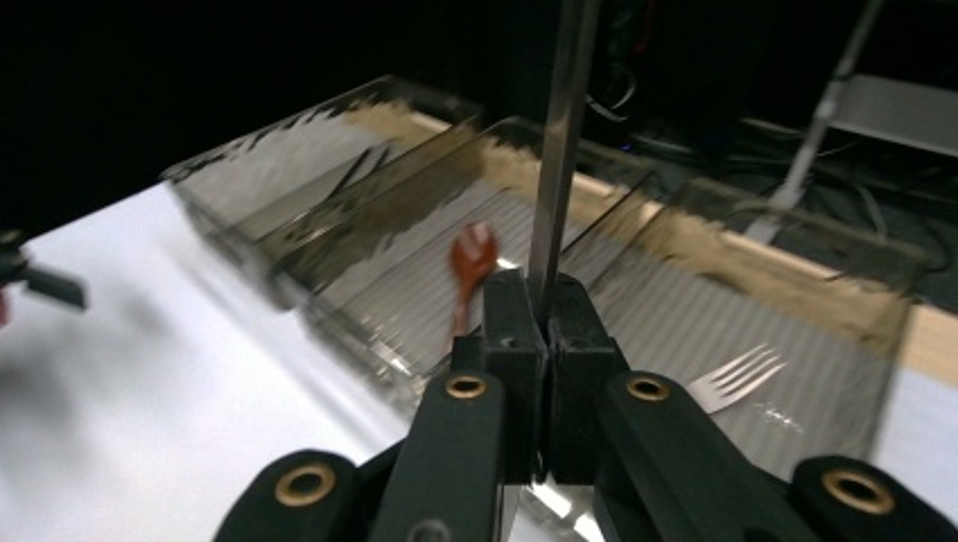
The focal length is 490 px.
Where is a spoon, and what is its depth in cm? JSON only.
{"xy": [473, 254], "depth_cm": 41.2}
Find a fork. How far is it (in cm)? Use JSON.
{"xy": [737, 378], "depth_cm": 33.1}
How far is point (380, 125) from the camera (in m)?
0.58
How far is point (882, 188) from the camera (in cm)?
153.3
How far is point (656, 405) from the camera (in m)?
0.07
